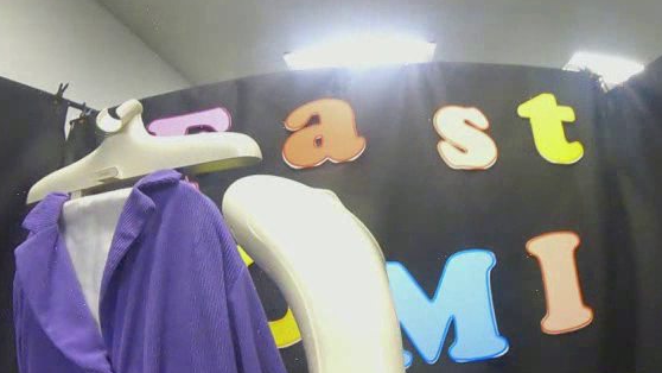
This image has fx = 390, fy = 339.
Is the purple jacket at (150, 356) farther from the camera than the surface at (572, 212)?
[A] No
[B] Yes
A
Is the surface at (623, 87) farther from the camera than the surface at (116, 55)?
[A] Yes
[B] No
B
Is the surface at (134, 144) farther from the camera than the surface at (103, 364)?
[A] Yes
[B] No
A
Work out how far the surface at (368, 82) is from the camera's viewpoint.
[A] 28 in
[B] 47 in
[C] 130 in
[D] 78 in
B
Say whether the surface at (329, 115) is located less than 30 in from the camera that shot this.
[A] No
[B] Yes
A
